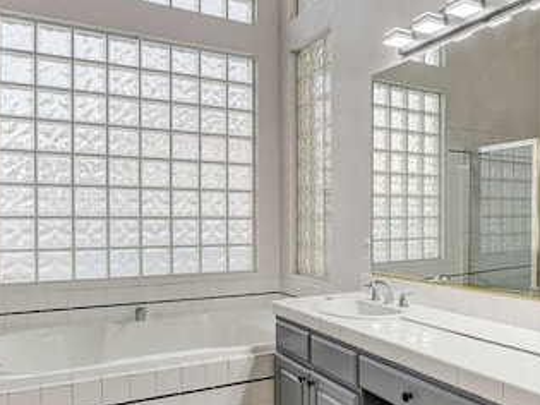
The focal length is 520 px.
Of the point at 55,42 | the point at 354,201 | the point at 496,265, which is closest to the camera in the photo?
the point at 496,265

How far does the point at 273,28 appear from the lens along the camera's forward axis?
388cm

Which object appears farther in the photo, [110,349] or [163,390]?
[110,349]

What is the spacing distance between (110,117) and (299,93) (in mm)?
1244

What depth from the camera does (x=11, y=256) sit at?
10.6 ft

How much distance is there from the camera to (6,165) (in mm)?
3218

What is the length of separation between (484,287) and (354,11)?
174 centimetres

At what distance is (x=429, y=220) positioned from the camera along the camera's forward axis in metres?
2.29

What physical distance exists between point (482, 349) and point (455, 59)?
4.13 ft

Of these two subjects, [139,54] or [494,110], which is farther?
[139,54]

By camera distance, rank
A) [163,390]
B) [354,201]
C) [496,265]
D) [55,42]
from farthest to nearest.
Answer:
[55,42]
[354,201]
[163,390]
[496,265]

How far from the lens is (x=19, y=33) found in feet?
10.8

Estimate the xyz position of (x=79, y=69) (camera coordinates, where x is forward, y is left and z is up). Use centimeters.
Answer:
(339, 112, 80)

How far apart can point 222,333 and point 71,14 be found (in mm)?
2138

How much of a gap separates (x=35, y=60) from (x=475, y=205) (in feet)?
8.71

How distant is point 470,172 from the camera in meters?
2.05

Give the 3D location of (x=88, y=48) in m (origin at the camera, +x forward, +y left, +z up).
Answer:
(3.42, 1.08, 0.93)

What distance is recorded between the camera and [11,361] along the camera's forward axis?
2.93 meters

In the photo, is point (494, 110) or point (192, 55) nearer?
point (494, 110)

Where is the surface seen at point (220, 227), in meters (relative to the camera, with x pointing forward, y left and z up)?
(3.71, 0.32, -0.18)

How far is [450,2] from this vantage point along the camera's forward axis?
6.85 ft

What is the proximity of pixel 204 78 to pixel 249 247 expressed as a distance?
1212 millimetres

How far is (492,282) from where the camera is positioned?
190cm
